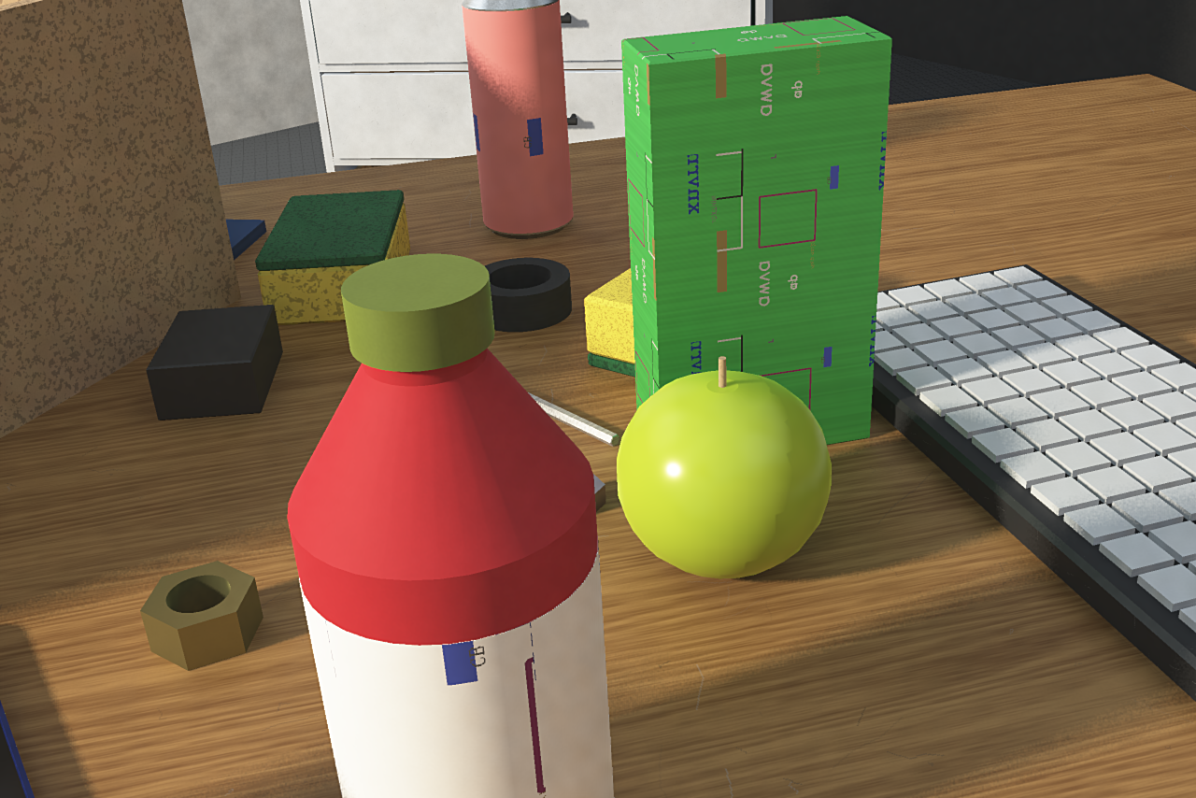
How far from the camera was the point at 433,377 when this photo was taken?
0.838ft

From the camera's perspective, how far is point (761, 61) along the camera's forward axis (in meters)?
0.435

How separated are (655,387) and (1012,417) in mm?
138

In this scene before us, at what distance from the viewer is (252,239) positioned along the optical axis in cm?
75.2

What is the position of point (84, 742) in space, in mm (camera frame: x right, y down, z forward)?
(-154, 103, 383)

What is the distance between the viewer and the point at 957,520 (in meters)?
0.462

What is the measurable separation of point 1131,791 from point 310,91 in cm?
330.1

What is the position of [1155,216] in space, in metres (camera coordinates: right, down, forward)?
(0.313, -0.103, 0.717)

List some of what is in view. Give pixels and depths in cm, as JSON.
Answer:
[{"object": "bottle", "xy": [450, 559], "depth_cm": 25.4}]

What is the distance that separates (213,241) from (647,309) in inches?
10.97

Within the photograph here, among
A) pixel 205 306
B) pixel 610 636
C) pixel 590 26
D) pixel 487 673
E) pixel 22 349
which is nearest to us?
pixel 487 673

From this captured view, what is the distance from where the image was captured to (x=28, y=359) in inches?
22.12

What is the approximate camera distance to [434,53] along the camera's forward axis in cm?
193.7

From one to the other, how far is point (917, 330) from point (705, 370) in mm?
129

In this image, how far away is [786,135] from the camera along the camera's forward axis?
449mm

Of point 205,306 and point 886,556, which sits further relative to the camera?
point 205,306

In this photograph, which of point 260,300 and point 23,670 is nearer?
point 23,670

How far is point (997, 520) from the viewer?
461 mm
